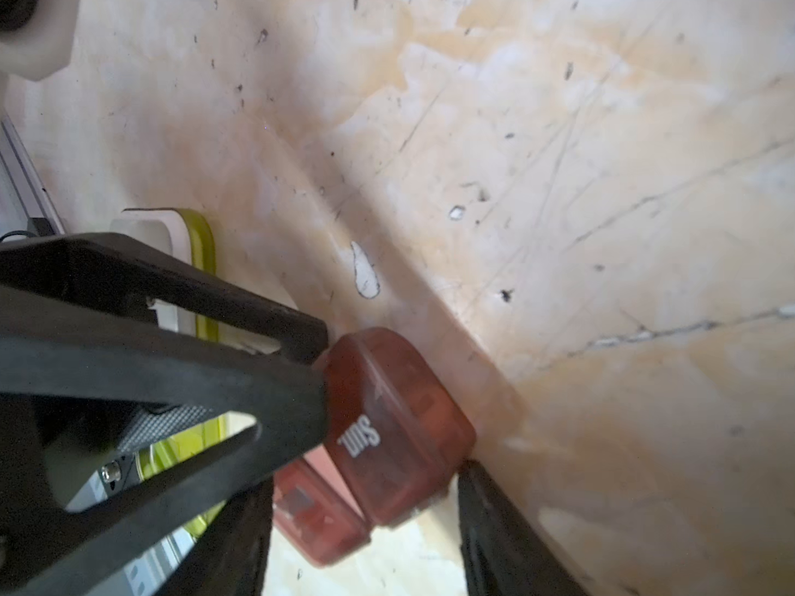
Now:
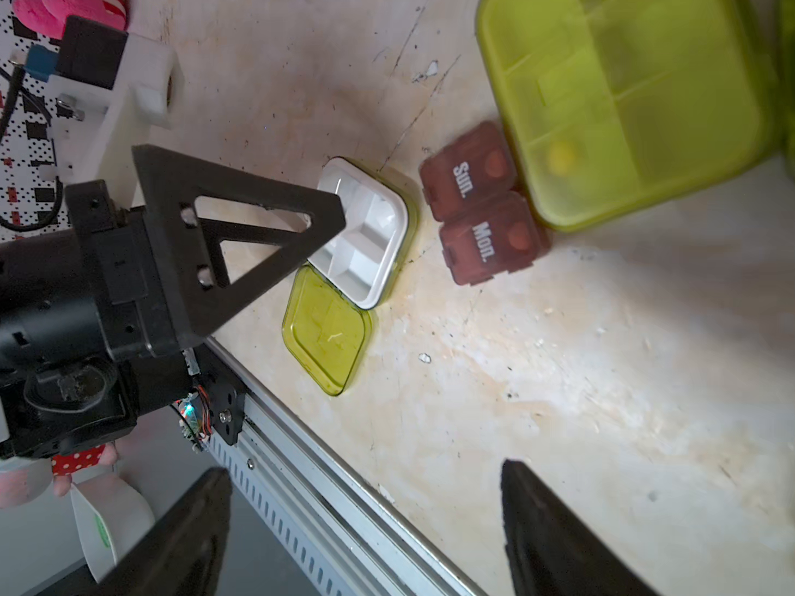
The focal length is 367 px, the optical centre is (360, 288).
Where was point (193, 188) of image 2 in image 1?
moved
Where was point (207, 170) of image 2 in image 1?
moved
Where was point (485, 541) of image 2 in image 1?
out of view
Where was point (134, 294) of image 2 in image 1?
moved
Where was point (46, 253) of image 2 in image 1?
moved
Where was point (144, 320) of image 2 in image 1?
moved
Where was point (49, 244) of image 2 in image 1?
moved
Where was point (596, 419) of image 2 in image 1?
out of view
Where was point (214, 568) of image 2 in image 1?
on the gripper
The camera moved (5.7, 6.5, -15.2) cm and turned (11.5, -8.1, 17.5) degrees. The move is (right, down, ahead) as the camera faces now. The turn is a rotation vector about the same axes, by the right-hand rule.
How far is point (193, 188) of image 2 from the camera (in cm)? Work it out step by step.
In image 1: it moved, so can't triangulate
Depth by eye ≈ 13.4 cm
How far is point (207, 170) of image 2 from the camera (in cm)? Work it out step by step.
In image 1: it moved, so can't triangulate
Depth by eye ≈ 13.7 cm
